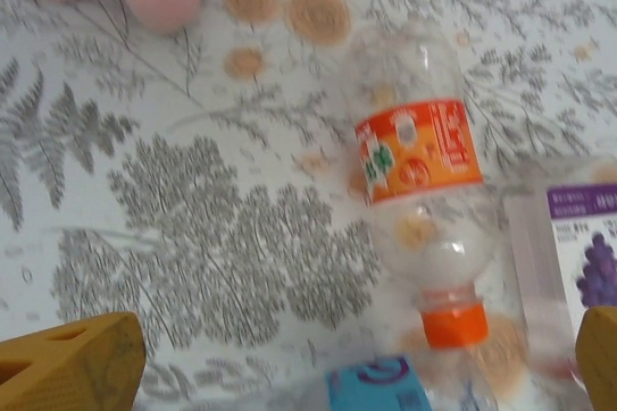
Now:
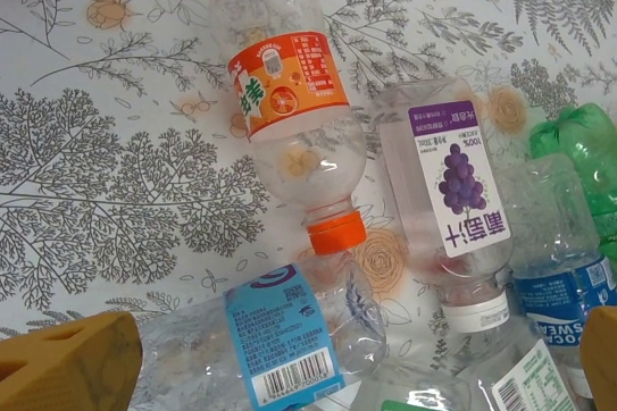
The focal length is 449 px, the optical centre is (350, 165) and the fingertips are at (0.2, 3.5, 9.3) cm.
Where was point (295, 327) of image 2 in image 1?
out of view
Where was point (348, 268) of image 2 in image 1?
[466, 372]
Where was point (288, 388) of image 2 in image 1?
out of view
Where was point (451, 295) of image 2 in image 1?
out of view
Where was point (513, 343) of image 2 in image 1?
out of view
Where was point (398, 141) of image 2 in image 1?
[528, 218]
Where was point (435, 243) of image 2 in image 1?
[565, 345]
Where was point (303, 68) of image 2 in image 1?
[439, 139]
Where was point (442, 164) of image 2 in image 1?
[582, 255]
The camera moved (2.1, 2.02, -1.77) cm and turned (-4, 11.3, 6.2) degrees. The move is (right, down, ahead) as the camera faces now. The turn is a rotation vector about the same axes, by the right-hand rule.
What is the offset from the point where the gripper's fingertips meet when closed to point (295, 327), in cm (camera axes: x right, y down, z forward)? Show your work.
Match in image 1: out of view, so can't triangulate
Estimated depth ≈ 18.3 cm
Right of the camera = (x − centre x) × depth / focal length = (295 − 350) × 18.3 / 449 = -2.2 cm
Down from the camera = (y − centre y) × depth / focal length = (327 − 165) × 18.3 / 449 = 6.6 cm
Offset = (right, down, depth) − fingertips = (-2.2, 6.6, 18.3) − (0.2, 3.5, 9.3) = (-2.4, 3.1, 9.0) cm
Between the fingers? no
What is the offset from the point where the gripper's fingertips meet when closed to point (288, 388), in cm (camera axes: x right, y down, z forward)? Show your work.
Match in image 1: out of view, so can't triangulate
Estimated depth ≈ 17.8 cm
Right of the camera = (x − centre x) × depth / focal length = (288 − 350) × 17.8 / 449 = -2.5 cm
Down from the camera = (y − centre y) × depth / focal length = (388 − 165) × 17.8 / 449 = 8.8 cm
Offset = (right, down, depth) − fingertips = (-2.5, 8.8, 17.8) − (0.2, 3.5, 9.3) = (-2.7, 5.3, 8.5) cm
Between the fingers? no
